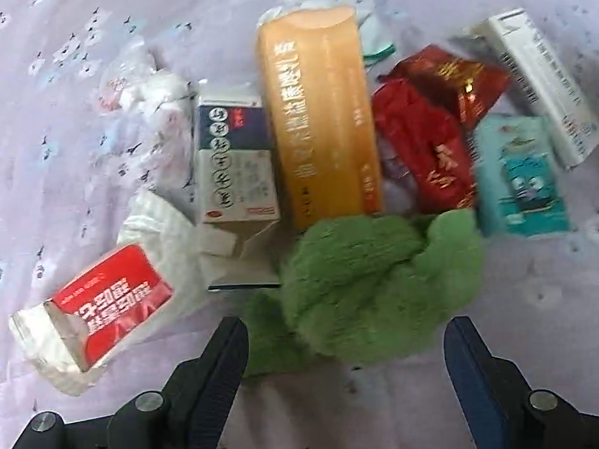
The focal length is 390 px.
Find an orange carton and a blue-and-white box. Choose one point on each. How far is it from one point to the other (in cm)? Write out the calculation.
Orange carton: at (318, 119), depth ≈ 18.0 cm
Blue-and-white box: at (233, 157), depth ≈ 17.6 cm
Gap across the image ≈ 4.4 cm
Depth gap = 18.0 − 17.6 = 0.4 cm
Straight-line distance = √(gap across the image² + depth gap²) = √(4.4² + 0.4²) = 4.4 cm
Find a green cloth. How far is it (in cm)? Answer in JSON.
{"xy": [381, 283], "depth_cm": 15.1}
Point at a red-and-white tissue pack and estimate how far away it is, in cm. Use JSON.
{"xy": [97, 315], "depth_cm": 15.6}
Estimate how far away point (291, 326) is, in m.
0.154
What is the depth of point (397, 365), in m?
0.192
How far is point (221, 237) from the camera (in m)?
0.162
